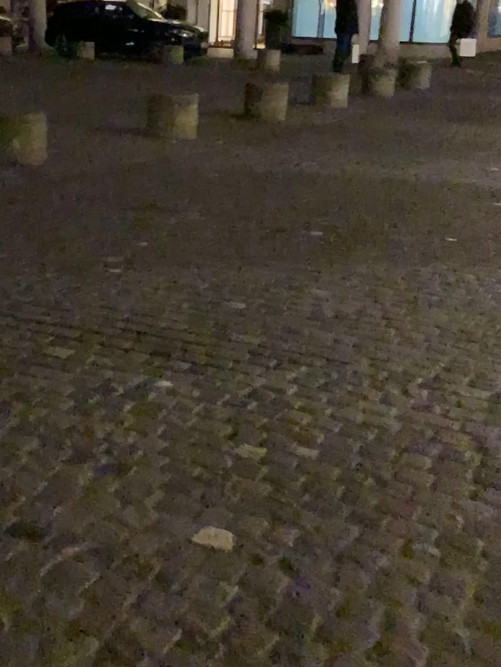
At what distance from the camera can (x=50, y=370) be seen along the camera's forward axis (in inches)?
134

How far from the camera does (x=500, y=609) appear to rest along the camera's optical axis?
219 centimetres

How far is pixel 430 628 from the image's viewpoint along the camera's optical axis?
211cm

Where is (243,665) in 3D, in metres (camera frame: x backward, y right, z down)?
(-1.95, -0.02, 0.65)

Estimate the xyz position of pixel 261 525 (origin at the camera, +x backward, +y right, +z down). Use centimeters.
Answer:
(-249, 3, 48)

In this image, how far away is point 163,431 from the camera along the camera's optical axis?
298 centimetres

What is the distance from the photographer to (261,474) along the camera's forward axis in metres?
2.76

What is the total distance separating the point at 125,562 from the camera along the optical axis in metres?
2.27

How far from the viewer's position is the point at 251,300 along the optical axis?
4319mm

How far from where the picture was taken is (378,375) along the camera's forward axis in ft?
11.7

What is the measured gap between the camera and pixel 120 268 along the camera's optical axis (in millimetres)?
4689

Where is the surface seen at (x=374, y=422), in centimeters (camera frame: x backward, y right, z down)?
(-316, 39, 28)
